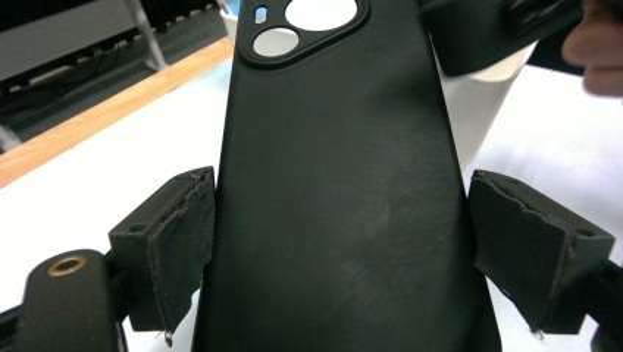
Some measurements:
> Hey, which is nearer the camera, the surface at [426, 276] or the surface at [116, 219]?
The surface at [426, 276].
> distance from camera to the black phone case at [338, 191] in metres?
0.099 meters.
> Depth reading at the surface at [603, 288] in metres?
0.060 meters.
